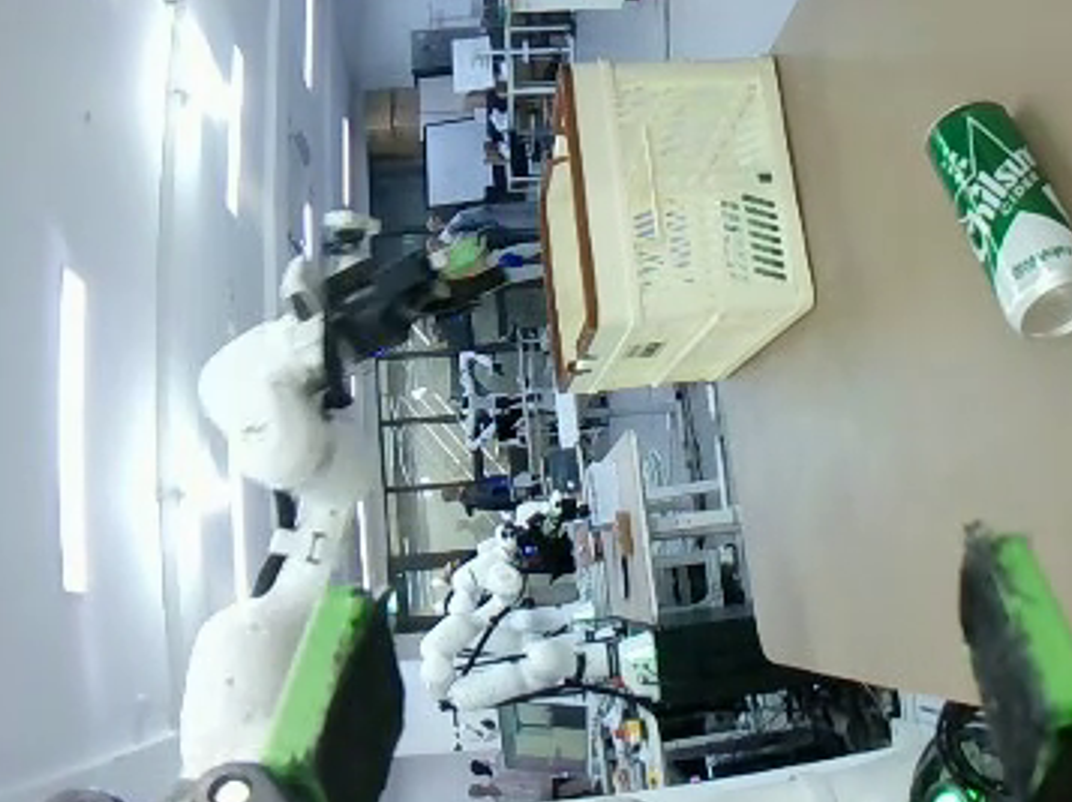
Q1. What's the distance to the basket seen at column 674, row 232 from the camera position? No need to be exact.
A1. 38 in.

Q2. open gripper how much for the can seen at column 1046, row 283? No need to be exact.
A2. 2 in.

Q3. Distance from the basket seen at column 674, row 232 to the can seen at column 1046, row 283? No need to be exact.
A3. 19 in.

